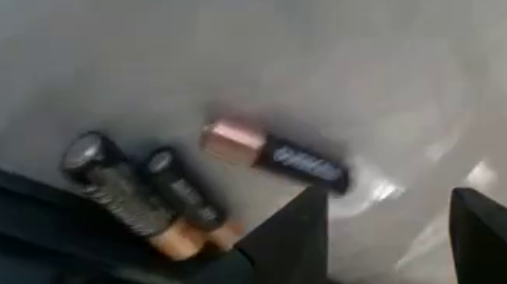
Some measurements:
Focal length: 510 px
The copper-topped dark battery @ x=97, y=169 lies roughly 3 in from the fingertips.
